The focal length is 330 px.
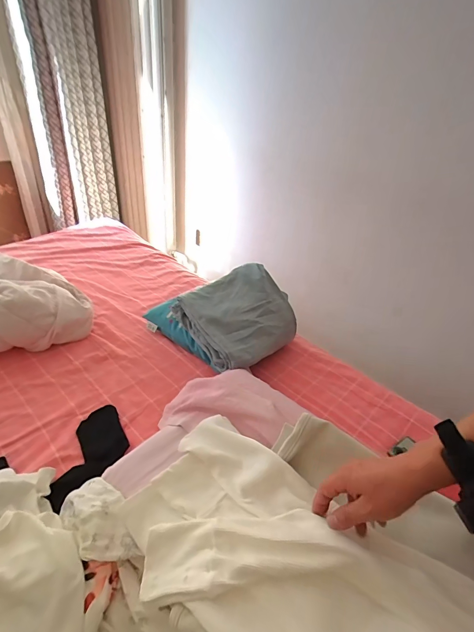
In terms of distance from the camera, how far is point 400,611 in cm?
37.3

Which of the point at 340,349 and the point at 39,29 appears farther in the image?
the point at 39,29

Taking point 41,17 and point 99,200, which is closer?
point 41,17

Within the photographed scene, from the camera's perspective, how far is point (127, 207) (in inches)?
96.65

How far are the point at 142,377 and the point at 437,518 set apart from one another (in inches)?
26.42

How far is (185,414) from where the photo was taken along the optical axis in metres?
0.678

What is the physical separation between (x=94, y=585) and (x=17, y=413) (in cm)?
45.1

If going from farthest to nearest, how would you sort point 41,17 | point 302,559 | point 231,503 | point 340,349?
point 41,17, point 340,349, point 231,503, point 302,559

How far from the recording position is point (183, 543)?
17.67 inches

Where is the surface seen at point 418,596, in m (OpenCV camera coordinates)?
(0.211, 0.327, 0.382)

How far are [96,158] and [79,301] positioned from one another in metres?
1.647

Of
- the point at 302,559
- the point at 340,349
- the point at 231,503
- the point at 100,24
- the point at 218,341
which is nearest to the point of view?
the point at 302,559

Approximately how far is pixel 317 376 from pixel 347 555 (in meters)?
0.543

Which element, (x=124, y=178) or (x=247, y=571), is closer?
(x=247, y=571)

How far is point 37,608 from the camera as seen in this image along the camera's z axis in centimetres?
42.5

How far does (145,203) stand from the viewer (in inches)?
91.01

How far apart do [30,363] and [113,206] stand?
182.3 cm

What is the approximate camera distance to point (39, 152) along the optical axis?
6.404ft

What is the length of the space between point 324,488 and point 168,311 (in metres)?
0.683

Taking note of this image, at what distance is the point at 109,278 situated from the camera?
1.302m

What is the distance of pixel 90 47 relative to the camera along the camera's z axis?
1950 mm

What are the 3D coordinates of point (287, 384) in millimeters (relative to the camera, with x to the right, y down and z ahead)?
(137, 183, 884)

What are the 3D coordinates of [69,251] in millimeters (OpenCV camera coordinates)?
(-758, -292, 1485)
